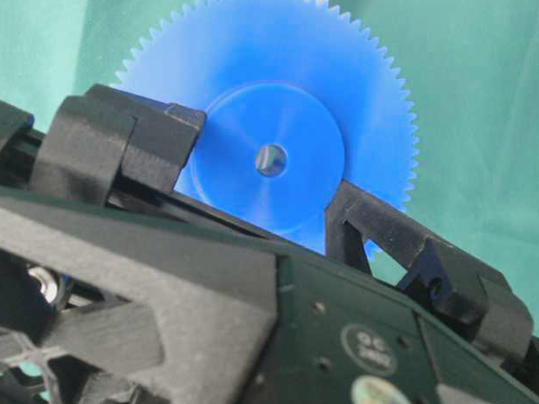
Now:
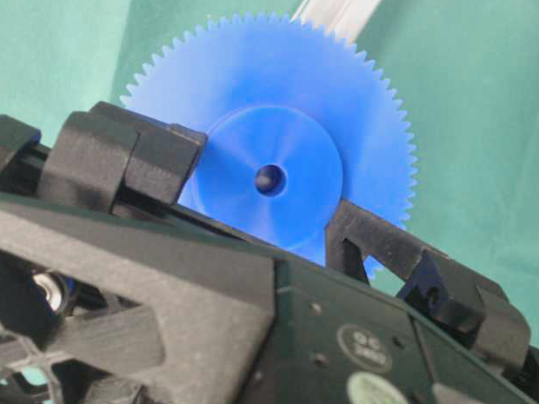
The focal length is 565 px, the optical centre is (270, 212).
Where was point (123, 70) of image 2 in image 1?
[88, 40]
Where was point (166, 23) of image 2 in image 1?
out of view
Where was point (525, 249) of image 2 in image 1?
[510, 214]
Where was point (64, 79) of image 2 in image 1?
[29, 51]
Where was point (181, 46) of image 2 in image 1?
moved
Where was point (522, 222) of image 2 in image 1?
[507, 187]
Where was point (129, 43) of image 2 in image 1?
[93, 12]
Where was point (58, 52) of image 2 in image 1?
[21, 23]
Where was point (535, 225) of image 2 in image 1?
[521, 189]
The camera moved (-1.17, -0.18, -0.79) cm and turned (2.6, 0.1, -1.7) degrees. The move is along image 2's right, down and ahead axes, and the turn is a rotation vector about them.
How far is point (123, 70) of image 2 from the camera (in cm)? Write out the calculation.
Same point in image 1: (88, 40)
Lens distortion: small
With the camera's turn undone = (88, 40) rotated by (-2.6, -0.1, 1.7) degrees = (94, 62)
Parallax in x = 94 − 123 = -29 px
Pixels from centre = 94 − 270 = -176 px
Depth = (focal length × move right − pixels from centre × move ahead) / parallax = (565 × (-1.17) − (-176) × (-0.79)) / (-29) = (-661.05 − 139.04) / (-29) = -800.09 / (-29) = 27.6 cm
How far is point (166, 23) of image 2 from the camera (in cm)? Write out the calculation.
Same point in image 1: out of view, so can't triangulate
Depth ≈ 27.4 cm
